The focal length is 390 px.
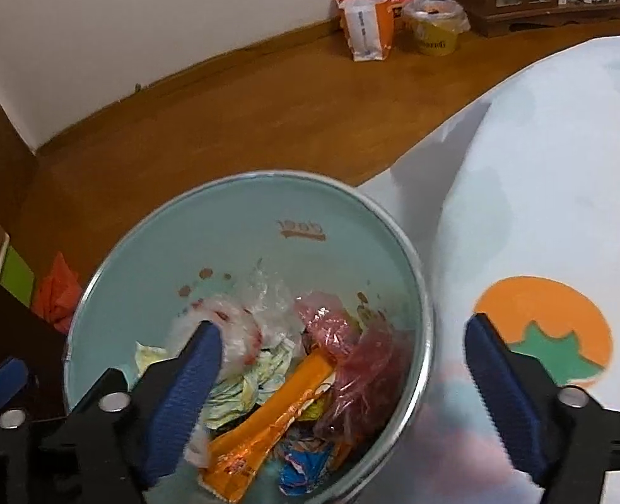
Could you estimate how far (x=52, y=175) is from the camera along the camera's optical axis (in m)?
1.65

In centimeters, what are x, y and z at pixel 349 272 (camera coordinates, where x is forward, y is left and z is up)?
(29.4, -2.9, -1.6)

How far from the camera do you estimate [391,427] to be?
5.57 inches

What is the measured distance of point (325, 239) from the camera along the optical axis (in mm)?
276

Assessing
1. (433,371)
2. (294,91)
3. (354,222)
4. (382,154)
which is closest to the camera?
(433,371)

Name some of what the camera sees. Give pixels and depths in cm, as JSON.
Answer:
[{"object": "orange wrapper", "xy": [275, 429], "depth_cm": 23.8}, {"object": "pink bag", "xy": [367, 354], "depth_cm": 25.8}]

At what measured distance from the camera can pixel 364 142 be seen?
46.76 inches

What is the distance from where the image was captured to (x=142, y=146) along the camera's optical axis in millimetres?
1526

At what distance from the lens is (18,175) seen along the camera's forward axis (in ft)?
5.22

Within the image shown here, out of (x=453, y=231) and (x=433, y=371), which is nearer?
(x=433, y=371)

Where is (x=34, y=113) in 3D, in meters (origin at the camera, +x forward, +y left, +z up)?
(1.663, 1.548, 0.718)

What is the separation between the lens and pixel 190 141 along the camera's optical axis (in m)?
1.44

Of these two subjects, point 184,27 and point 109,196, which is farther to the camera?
point 184,27

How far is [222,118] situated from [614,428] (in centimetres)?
159.3

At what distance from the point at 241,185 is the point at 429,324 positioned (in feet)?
0.53

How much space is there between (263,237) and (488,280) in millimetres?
181

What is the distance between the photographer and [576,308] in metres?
0.14

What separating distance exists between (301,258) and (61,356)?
670 millimetres
